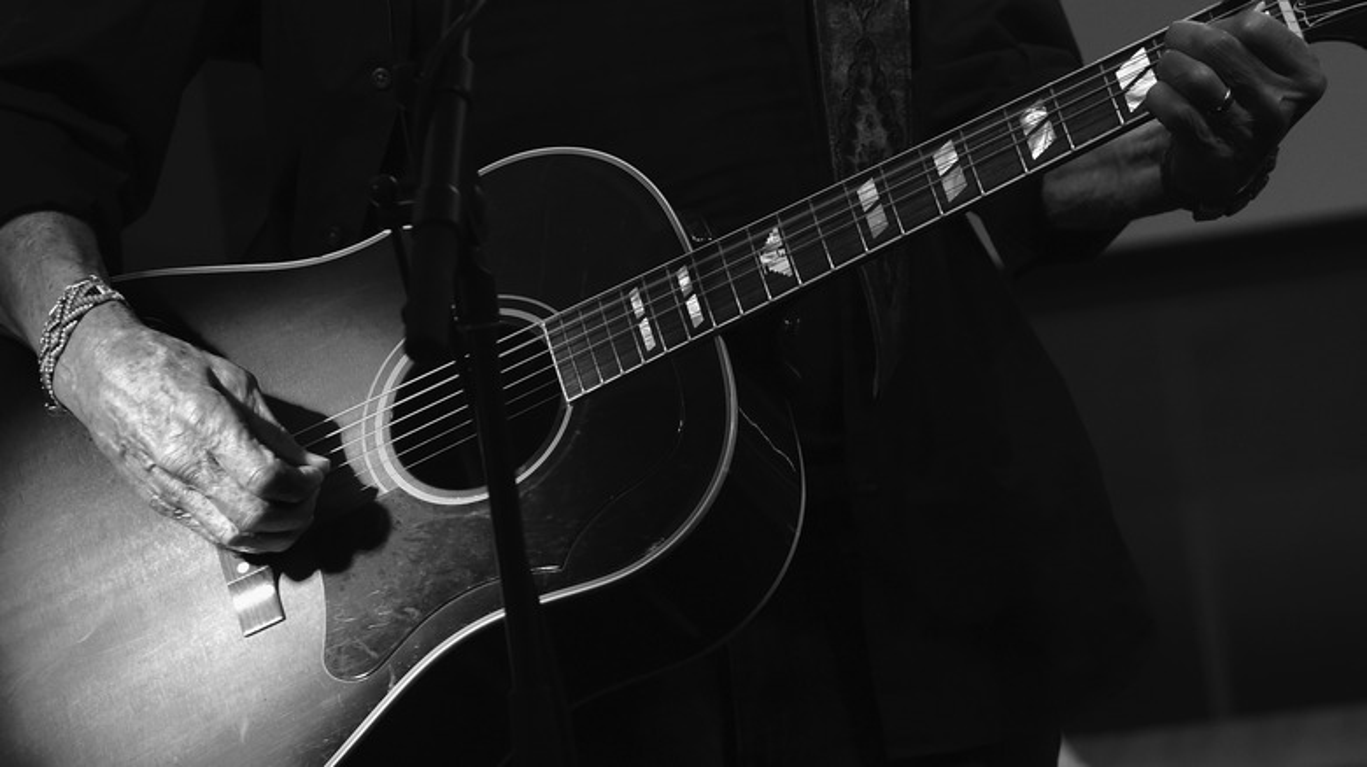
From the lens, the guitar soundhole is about 1.28 m away.
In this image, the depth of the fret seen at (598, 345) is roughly 1.26 m.
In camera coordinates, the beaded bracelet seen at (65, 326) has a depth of 1.28 m.
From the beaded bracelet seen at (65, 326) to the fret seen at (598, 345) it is 0.30 m.
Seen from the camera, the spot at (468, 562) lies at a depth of 1.23 m.
